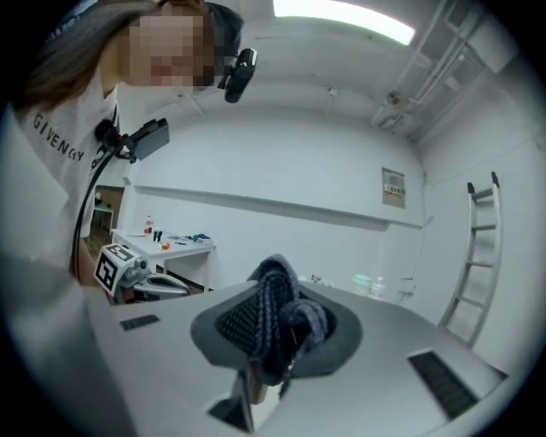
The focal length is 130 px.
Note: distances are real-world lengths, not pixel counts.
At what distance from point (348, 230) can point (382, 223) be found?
55.7 cm

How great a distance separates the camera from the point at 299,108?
1725mm

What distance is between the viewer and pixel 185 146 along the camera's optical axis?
74.24 inches

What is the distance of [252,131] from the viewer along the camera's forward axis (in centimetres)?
174.8

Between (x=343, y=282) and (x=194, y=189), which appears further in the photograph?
(x=194, y=189)

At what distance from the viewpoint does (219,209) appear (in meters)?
1.77

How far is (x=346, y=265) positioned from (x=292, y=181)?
4.275ft

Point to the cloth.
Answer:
[275,319]

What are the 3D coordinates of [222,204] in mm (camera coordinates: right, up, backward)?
(-785, 180, -1778)

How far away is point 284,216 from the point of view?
65.60 inches

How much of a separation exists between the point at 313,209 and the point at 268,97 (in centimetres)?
190.1

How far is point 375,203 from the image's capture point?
143.9 centimetres

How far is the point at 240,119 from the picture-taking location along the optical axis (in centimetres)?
181.2

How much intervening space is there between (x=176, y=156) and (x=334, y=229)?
2.90m

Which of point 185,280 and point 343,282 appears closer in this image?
point 343,282

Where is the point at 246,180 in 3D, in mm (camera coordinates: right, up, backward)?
(-402, 483, -1649)

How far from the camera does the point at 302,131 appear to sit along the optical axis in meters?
1.66
